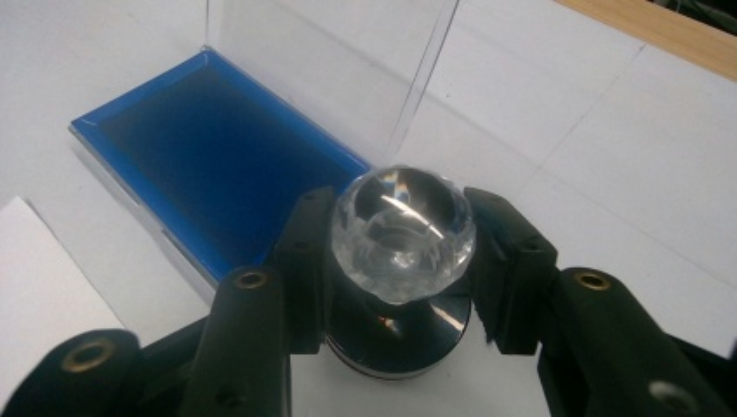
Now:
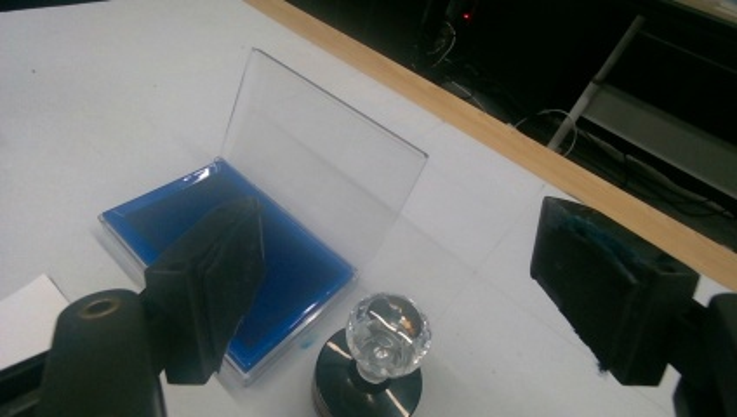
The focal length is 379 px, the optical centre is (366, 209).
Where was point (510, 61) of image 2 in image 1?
out of view
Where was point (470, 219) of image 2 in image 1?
[534, 100]
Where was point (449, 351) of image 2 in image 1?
hidden
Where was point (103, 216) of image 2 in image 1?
[73, 126]
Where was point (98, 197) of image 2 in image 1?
[75, 107]
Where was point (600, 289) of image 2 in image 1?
on the gripper
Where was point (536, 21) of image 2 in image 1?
out of view
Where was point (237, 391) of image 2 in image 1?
hidden
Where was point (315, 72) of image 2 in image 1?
out of view
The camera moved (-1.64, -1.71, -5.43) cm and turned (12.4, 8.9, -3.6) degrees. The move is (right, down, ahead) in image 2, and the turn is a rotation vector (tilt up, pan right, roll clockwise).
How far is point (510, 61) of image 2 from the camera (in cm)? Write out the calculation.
Same point in image 1: out of view, so can't triangulate
Depth by eye ≈ 165.9 cm
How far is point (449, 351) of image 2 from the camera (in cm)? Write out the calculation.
Same point in image 1: hidden, so can't triangulate
Depth by eye ≈ 22.1 cm
